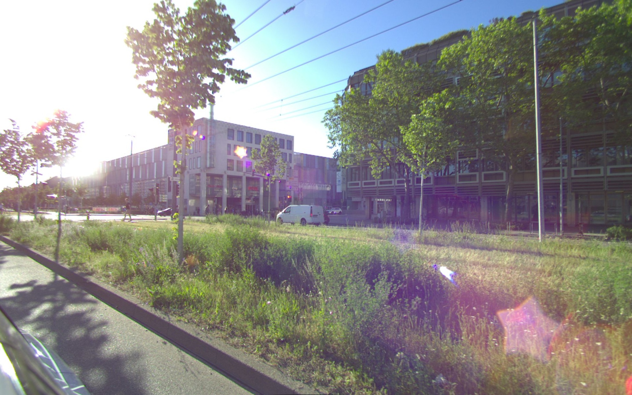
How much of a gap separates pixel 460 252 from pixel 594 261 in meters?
3.04

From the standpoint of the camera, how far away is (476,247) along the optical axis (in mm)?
10692

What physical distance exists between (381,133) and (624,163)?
2216 centimetres

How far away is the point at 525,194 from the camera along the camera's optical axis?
33037 millimetres

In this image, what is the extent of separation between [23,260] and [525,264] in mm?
12737

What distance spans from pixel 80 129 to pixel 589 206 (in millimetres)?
41289

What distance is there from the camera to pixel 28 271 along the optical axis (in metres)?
7.62

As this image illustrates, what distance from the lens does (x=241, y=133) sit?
78.9m

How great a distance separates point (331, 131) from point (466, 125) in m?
16.0

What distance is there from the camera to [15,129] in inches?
776

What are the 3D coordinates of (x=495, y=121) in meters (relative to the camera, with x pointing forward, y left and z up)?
(28.11, -15.79, 6.25)

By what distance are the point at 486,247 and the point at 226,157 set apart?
70.0 metres

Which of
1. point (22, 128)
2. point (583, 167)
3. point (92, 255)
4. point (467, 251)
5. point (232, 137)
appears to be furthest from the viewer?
point (232, 137)

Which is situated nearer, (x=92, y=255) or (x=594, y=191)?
(x=92, y=255)

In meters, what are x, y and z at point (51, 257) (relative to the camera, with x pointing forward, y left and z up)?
(8.66, 6.85, -1.58)

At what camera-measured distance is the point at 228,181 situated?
79.9 m

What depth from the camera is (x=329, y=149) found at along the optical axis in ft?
128

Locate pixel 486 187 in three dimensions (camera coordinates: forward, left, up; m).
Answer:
(35.34, -18.91, 0.91)

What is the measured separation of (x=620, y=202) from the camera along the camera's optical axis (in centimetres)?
3338

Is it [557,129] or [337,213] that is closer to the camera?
[557,129]

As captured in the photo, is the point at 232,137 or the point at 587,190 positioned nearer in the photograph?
the point at 587,190

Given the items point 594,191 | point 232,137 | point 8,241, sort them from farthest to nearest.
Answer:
point 232,137
point 594,191
point 8,241

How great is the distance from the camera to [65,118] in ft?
43.3
